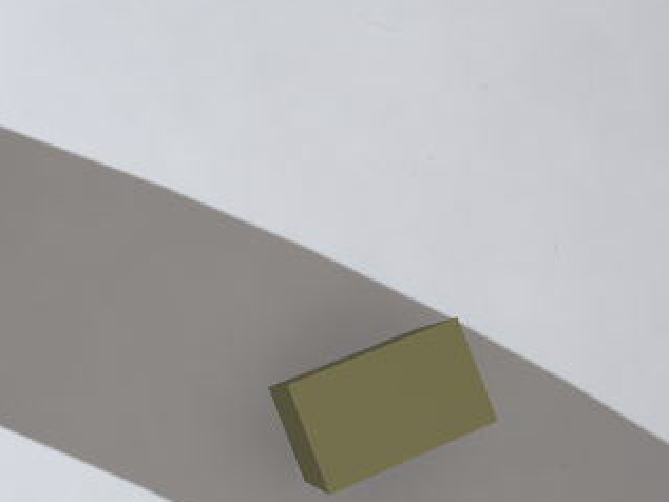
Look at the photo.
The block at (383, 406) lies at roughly 228 millimetres from the camera.
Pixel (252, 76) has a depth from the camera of 282 millimetres.
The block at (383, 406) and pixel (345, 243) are 71 millimetres apart.
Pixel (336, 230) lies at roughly 278 millimetres from the camera.
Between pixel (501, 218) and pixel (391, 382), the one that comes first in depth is pixel (391, 382).
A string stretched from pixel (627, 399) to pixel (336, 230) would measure 133 millimetres.
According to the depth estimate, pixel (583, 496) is 280 millimetres from the camera.
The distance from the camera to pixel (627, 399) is 292 millimetres.
